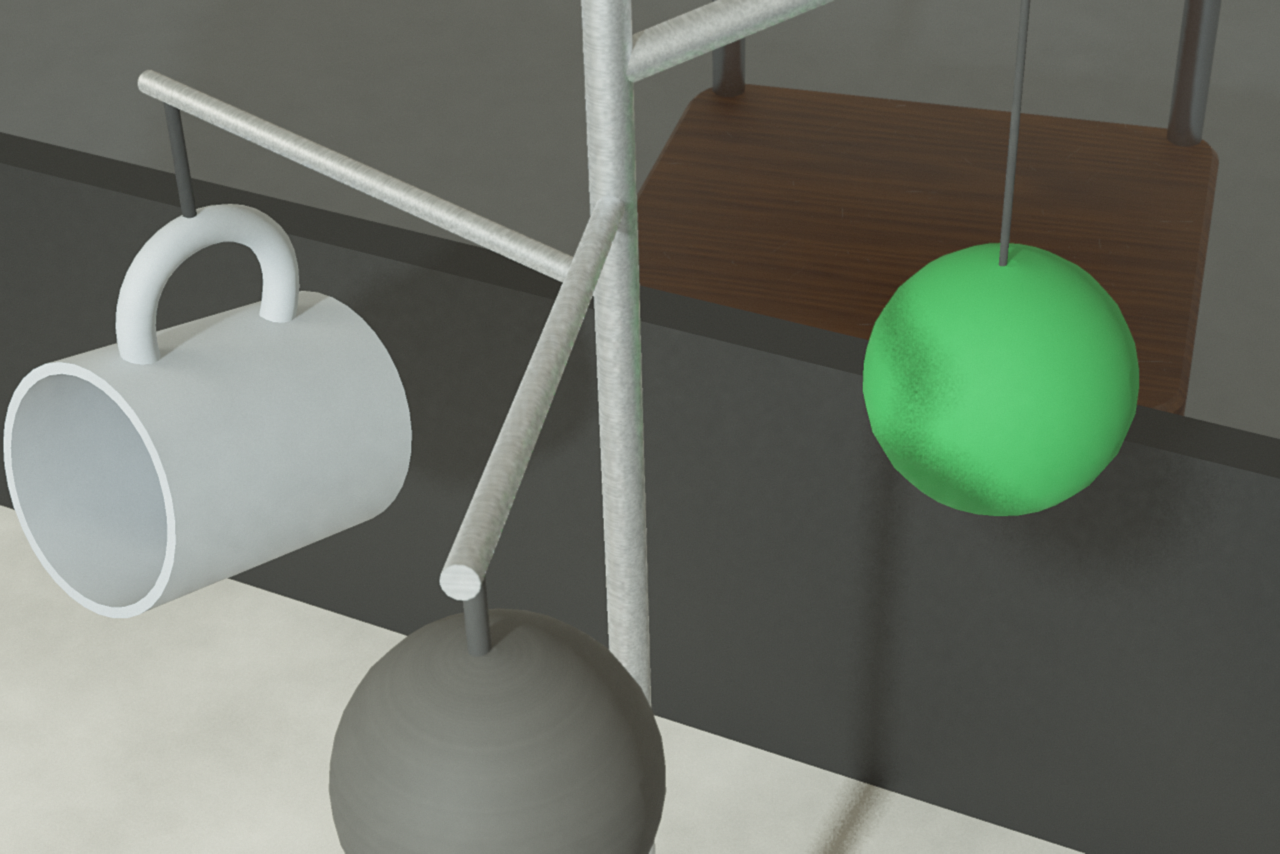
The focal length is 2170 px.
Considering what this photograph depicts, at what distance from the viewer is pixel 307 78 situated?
290.4 cm

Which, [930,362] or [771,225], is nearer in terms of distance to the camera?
[930,362]

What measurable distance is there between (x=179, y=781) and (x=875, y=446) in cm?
29.4

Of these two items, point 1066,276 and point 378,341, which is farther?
point 378,341

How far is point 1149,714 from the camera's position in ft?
2.35

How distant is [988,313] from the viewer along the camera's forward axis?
50.2 cm

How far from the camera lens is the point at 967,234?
164.2cm

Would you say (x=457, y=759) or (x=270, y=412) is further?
(x=270, y=412)

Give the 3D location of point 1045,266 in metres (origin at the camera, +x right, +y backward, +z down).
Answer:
(0.096, -0.513, -0.038)

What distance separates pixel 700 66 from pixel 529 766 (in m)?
2.63

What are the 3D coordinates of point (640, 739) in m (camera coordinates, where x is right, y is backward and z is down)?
(0.000, -0.345, 0.050)

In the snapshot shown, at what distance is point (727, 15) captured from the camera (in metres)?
0.44

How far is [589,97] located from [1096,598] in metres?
0.33

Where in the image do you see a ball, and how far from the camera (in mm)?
(1001, 380), 498 mm

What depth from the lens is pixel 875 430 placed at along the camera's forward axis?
0.53 m

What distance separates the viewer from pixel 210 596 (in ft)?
2.92

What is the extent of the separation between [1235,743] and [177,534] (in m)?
0.36

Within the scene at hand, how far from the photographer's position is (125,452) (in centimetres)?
61.6
